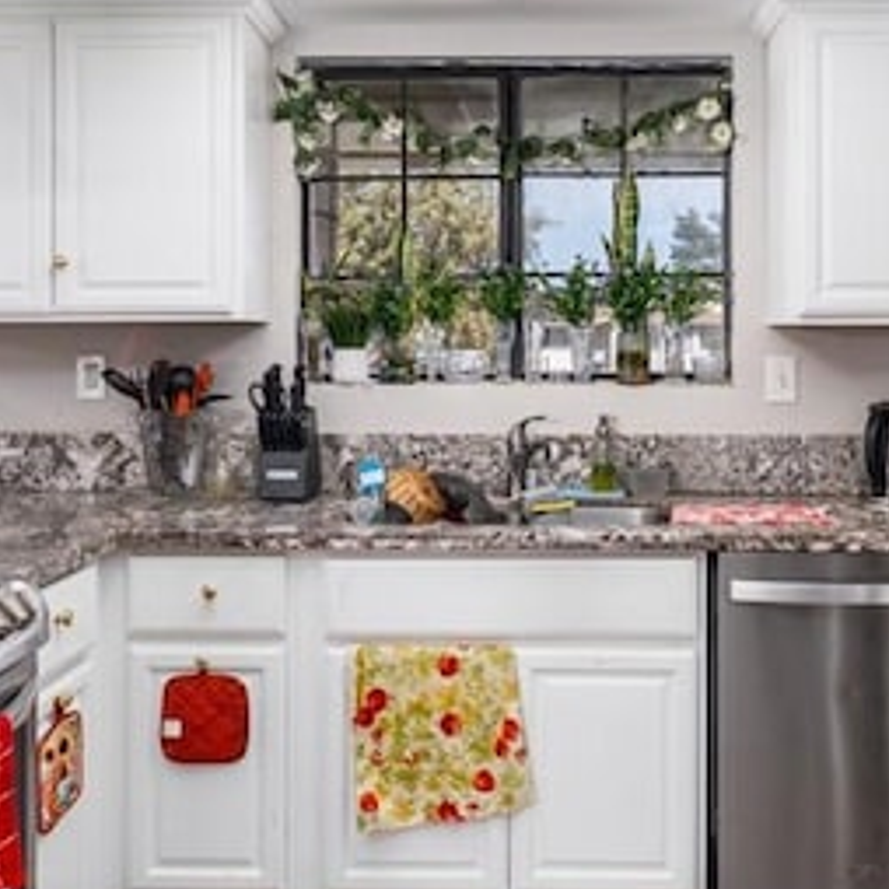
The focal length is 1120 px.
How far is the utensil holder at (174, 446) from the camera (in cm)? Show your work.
Opposite edges: (169, 411), (169, 494)
Real span ≈ 22.6 cm
Apparent span = 494 - 411 = 83 px
Distance = focal length × real span / apparent span = 1120 × 22.6 / 83 = 305.0 cm
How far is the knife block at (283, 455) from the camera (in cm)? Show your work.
Opposite edges: (287, 410), (287, 504)
Real span ≈ 24.1 cm
Apparent span = 504 - 410 = 94 px
Distance = focal length × real span / apparent span = 1120 × 24.1 / 94 = 287.1 cm
